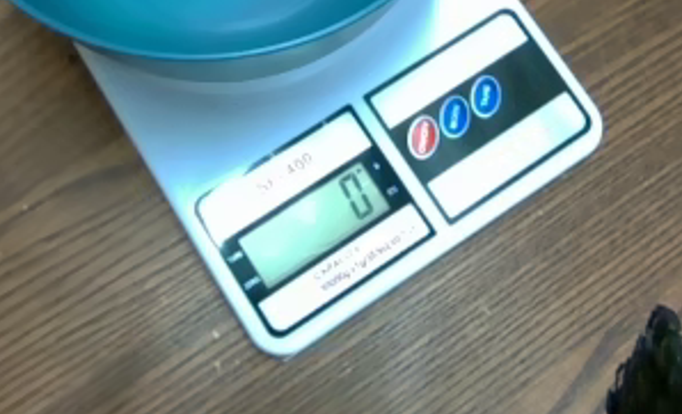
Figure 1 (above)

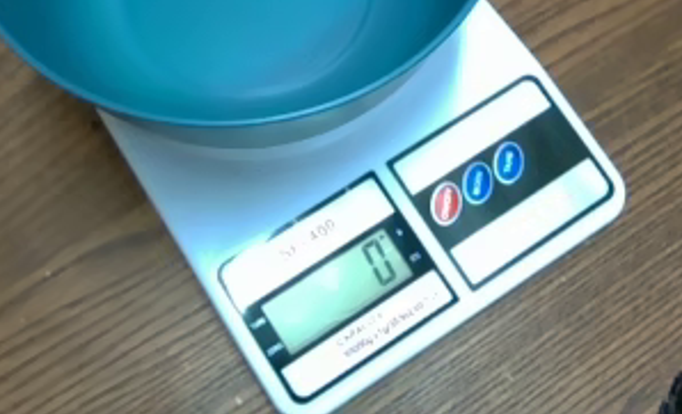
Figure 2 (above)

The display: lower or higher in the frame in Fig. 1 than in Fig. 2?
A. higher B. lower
A
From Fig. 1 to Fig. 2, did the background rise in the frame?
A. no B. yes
A
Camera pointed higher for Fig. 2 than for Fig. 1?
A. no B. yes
B
